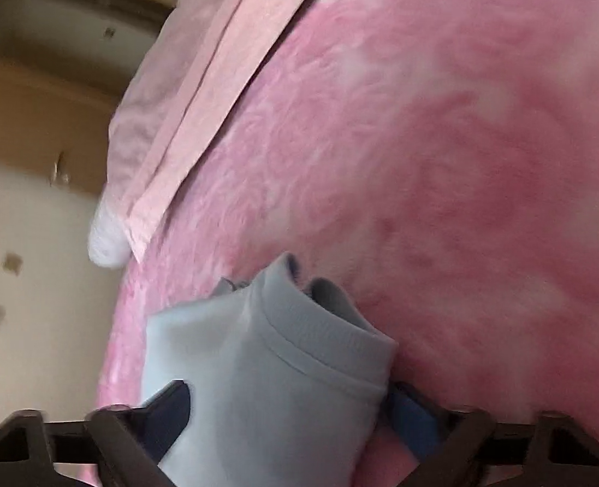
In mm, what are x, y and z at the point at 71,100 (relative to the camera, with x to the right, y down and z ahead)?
(-1336, -894, 2060)

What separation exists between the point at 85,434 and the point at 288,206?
274mm

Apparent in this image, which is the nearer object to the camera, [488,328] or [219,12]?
[488,328]

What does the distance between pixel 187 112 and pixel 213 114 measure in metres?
0.042

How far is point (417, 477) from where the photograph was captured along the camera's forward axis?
63 mm

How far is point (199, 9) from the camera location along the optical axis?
21.01 inches

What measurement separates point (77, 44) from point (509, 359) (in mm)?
3901

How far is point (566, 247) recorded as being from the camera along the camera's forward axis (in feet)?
0.384

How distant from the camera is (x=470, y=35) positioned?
0.685 feet

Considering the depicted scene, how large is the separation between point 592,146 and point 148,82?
2.290 ft

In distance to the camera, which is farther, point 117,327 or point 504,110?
point 117,327

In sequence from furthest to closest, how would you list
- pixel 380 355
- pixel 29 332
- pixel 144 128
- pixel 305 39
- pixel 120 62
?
pixel 120 62
pixel 29 332
pixel 144 128
pixel 305 39
pixel 380 355

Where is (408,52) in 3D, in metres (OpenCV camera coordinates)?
(0.078, -0.138, 0.263)

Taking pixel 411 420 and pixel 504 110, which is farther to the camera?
pixel 504 110

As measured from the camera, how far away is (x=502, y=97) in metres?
0.170

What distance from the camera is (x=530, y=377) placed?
11.0 centimetres

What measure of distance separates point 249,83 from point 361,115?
1.178 ft

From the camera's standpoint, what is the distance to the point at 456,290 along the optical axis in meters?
0.155

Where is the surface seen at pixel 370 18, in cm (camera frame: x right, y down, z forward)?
(6.7, -21.2, 33.7)

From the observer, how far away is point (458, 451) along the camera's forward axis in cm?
7.1

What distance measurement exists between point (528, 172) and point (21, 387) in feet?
6.095

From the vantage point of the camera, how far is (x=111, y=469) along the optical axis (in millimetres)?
63

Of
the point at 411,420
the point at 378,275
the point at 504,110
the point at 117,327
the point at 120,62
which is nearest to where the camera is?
the point at 411,420
